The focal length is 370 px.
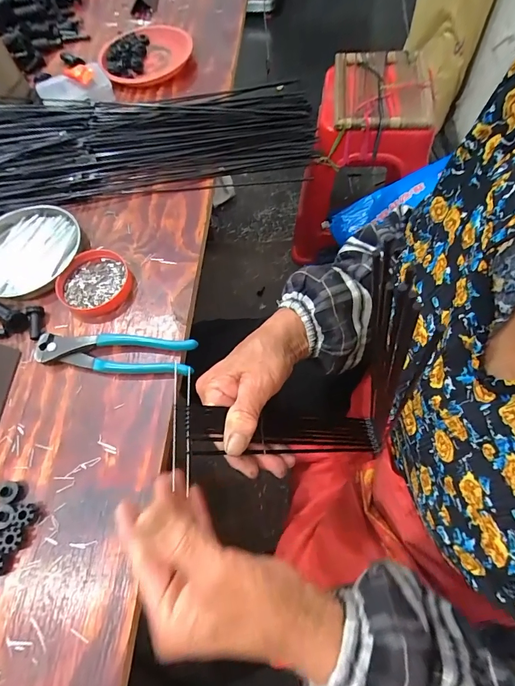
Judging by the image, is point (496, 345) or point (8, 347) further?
point (8, 347)

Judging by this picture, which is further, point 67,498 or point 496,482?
point 67,498

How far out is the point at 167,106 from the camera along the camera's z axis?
53.2 cm

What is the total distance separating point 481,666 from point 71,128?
70.0cm

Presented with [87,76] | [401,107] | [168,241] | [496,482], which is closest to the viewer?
[496,482]

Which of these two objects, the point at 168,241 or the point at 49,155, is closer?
the point at 168,241

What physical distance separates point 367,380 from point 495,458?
247mm

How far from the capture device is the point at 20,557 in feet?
1.024

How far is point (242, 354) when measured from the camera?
0.311 meters

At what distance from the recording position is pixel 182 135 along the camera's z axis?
1.698ft

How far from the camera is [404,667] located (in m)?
0.206

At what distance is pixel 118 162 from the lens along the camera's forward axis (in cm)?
49.9

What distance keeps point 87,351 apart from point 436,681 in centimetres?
37.8

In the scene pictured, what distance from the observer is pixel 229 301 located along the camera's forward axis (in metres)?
1.296

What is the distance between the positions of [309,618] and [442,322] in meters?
0.207

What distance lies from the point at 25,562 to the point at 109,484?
0.088 metres

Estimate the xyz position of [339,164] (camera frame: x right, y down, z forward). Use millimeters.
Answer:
(227, -494, 1017)

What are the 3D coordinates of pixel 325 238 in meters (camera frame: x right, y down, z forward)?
(0.234, -0.360, 1.266)

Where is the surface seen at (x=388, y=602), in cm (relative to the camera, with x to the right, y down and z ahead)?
(8.2, 16.3, 23.1)

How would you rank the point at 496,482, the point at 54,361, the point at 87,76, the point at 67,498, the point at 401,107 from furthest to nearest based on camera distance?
the point at 401,107 > the point at 87,76 > the point at 54,361 > the point at 67,498 > the point at 496,482

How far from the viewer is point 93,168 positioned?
0.496 meters

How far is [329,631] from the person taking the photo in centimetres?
22.2

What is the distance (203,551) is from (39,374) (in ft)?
0.889
